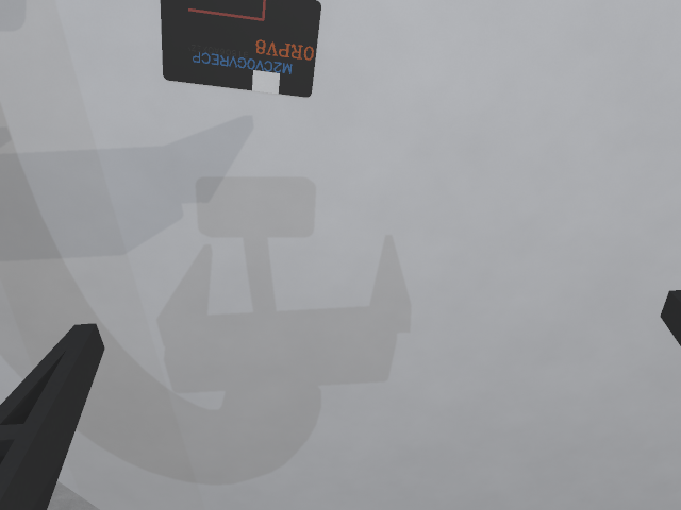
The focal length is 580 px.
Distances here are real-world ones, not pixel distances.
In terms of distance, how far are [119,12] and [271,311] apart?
0.23m

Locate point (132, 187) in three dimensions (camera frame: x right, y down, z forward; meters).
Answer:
(-0.134, -0.044, 0.373)

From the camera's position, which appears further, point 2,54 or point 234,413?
point 234,413

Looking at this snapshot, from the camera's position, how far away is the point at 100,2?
309 millimetres

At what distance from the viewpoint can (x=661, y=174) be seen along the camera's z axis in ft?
1.25

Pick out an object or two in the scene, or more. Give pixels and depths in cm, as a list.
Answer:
- card [242, 44]: 32.3 cm

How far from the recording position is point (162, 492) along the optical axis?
562 millimetres

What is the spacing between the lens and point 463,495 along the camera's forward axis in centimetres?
58.4

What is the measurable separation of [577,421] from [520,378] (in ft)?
0.28

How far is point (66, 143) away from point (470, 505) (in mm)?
506

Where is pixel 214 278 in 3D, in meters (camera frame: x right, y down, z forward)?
(-0.091, 0.017, 0.417)

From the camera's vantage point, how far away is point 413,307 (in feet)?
1.44

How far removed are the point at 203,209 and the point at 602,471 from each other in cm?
46.5

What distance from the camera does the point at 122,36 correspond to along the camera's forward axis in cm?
31.9

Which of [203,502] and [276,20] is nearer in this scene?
[276,20]

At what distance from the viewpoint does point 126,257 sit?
404mm

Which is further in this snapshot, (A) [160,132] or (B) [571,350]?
(B) [571,350]

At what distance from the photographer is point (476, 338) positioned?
18.12 inches
